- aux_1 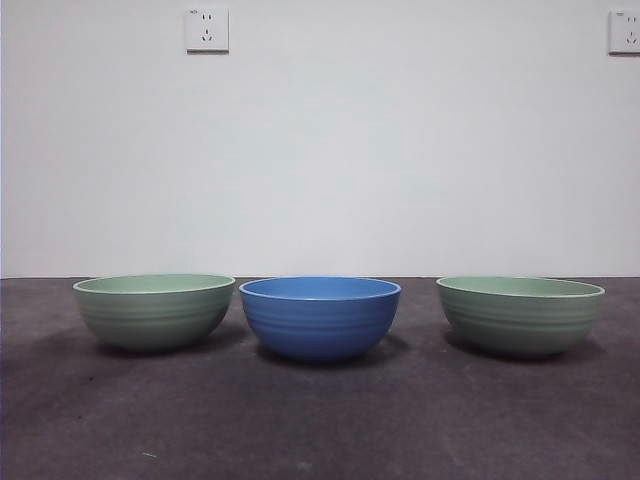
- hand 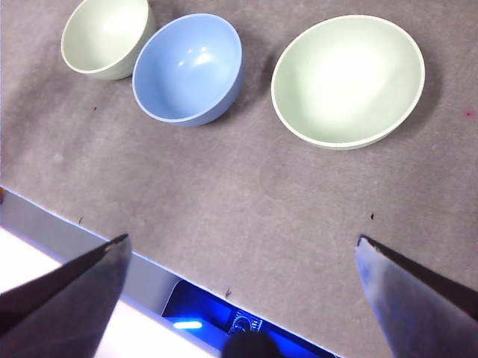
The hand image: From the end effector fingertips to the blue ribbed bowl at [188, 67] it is 353 millimeters.
